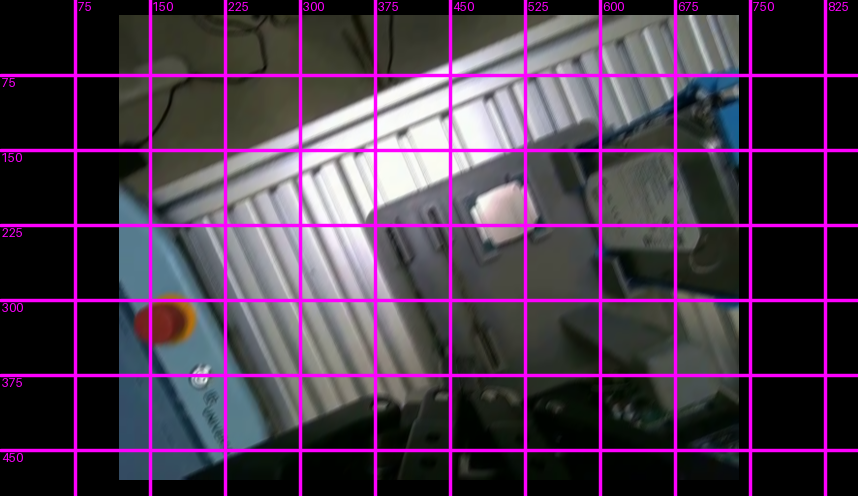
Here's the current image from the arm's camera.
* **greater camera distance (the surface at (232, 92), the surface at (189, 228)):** surface at (232, 92)
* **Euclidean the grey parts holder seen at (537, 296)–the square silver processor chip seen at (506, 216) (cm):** 7
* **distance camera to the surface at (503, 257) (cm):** 32
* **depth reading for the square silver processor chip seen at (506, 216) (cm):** 30
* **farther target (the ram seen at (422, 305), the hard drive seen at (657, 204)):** ram
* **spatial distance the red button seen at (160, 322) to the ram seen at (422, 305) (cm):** 19
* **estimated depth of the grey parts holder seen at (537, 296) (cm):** 32
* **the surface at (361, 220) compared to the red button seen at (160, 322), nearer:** red button seen at (160, 322)
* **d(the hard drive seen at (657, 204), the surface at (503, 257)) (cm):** 12
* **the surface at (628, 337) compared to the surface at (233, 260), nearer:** surface at (628, 337)
